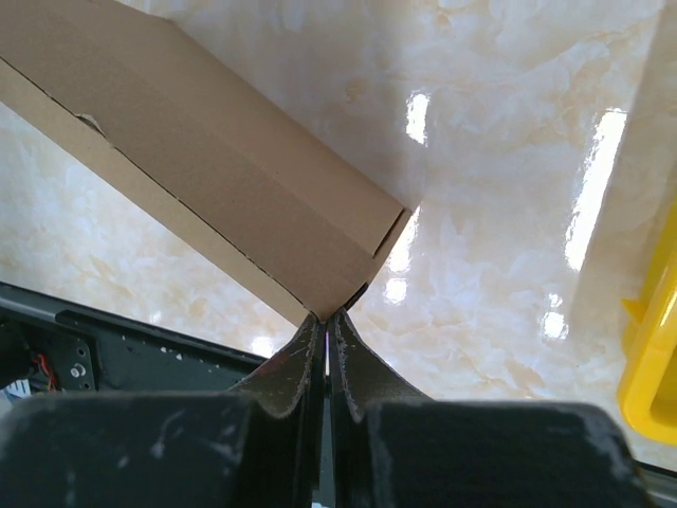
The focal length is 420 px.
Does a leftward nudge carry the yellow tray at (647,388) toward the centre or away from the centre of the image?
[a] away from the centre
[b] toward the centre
[b] toward the centre

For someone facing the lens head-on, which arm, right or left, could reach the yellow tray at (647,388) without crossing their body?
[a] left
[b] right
[a] left

